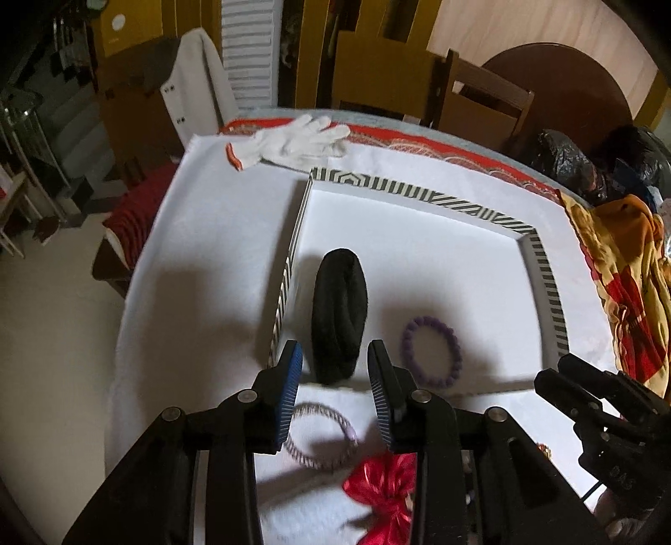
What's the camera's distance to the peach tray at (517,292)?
No peach tray in this image.

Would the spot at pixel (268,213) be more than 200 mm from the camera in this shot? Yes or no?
Yes.

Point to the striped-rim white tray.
(545,268)

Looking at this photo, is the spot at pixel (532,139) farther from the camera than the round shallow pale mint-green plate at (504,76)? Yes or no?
Can't see any round shallow pale mint-green plate.

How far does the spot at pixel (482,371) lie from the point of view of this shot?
223 mm.

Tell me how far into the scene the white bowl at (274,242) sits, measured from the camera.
Not found.

